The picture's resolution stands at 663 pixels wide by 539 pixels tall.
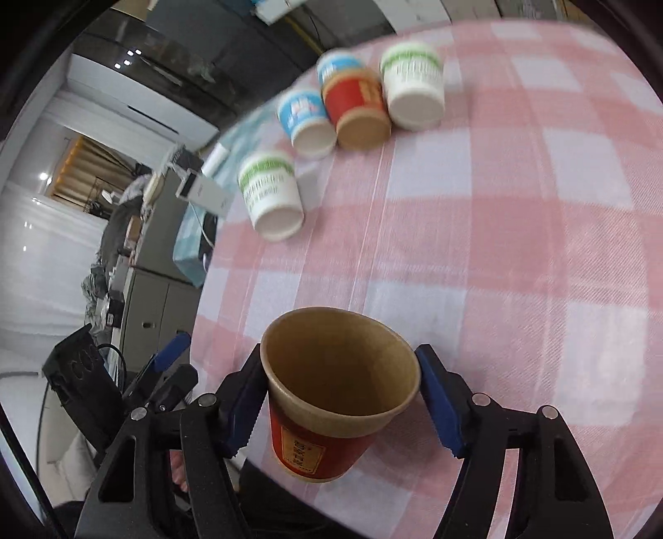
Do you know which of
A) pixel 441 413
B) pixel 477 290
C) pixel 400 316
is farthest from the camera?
pixel 400 316

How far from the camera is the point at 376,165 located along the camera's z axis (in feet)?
0.77

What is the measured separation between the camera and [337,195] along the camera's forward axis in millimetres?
252

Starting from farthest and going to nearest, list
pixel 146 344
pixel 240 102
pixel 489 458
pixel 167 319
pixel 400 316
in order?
pixel 240 102
pixel 167 319
pixel 146 344
pixel 400 316
pixel 489 458

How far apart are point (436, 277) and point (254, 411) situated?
145 millimetres

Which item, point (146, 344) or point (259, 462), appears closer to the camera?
point (259, 462)

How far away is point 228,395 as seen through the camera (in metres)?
0.08

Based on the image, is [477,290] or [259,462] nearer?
[477,290]

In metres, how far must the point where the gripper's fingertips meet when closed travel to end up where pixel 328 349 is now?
0.01

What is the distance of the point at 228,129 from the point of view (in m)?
2.06

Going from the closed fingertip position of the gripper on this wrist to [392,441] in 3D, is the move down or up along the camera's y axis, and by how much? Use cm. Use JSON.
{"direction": "down", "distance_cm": 7.7}

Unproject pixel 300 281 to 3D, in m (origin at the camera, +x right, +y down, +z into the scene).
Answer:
(-0.042, -0.005, 0.250)

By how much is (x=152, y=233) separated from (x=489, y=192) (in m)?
1.14

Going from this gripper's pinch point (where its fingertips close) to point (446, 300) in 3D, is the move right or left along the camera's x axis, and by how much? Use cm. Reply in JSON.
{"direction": "right", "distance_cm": 7.1}

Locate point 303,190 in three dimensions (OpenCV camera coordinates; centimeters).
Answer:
(-4.6, -11.5, 28.8)

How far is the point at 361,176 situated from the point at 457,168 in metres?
0.10

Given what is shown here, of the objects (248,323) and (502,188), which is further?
(248,323)

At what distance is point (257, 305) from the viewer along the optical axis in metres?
0.28

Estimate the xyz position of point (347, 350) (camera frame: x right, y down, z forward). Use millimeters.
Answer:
(2, 35, 136)

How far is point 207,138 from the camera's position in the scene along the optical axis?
7.520 feet

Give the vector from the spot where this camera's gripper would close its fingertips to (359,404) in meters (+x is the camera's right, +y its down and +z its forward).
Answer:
(0.009, 0.033, 0.010)

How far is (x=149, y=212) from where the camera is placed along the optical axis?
82.5cm

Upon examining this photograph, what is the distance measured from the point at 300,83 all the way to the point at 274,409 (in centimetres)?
60.3

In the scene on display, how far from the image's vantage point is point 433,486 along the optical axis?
5.12 inches

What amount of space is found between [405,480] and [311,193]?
0.30 metres

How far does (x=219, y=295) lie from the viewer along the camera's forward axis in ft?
1.11
